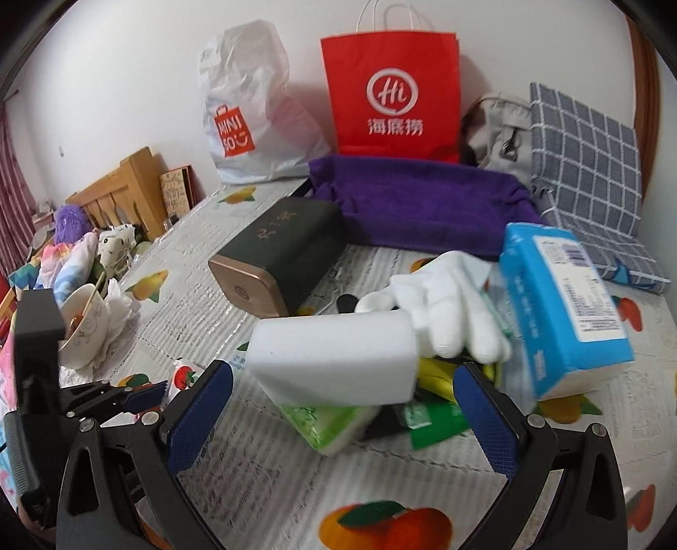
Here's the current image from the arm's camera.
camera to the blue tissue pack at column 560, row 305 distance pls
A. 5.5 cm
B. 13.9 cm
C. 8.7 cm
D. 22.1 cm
B. 13.9 cm
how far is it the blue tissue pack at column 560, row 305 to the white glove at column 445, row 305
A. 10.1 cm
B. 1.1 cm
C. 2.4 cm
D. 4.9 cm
A. 10.1 cm
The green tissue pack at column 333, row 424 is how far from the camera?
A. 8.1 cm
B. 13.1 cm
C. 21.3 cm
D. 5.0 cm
B. 13.1 cm
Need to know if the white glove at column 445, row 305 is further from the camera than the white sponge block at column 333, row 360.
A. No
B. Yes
B. Yes
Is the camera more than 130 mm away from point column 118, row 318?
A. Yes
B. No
A. Yes
